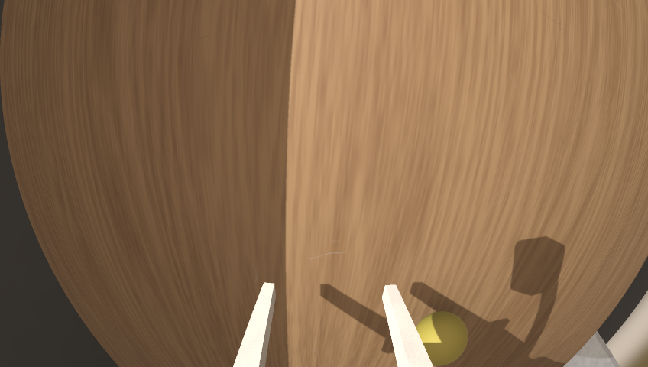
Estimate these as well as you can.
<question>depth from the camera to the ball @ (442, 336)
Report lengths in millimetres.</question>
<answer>The depth is 145 mm.</answer>
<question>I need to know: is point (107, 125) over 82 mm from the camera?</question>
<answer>yes</answer>
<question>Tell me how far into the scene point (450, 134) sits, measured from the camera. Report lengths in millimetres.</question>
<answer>Close to 125 mm.</answer>
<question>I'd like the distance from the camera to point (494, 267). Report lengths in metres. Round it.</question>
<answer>Looks like 0.16 m.</answer>
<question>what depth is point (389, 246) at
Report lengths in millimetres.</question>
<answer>153 mm from the camera.</answer>
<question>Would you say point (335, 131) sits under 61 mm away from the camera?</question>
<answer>no</answer>
